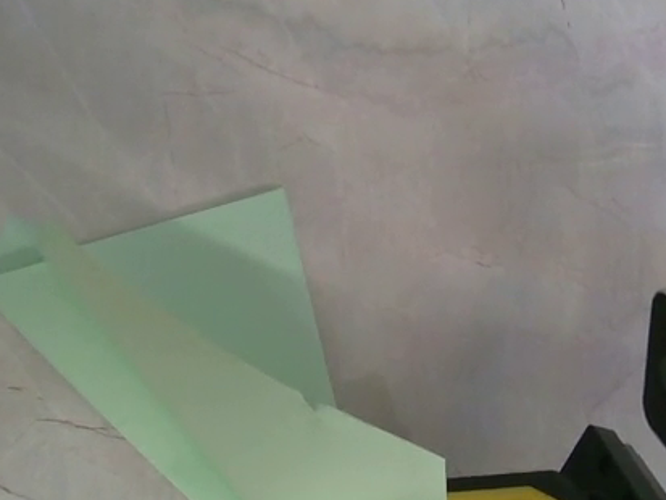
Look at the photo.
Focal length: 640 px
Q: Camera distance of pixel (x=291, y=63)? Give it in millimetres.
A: Roughly 175 mm from the viewpoint.
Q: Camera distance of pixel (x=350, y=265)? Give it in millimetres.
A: Roughly 192 mm from the viewpoint.
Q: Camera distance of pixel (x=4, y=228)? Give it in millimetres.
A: Roughly 129 mm from the viewpoint.
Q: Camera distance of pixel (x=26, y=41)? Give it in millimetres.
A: Roughly 132 mm from the viewpoint.
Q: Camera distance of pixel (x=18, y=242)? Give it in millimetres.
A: Roughly 131 mm from the viewpoint.
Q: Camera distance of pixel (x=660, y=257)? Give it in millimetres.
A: Roughly 335 mm from the viewpoint.
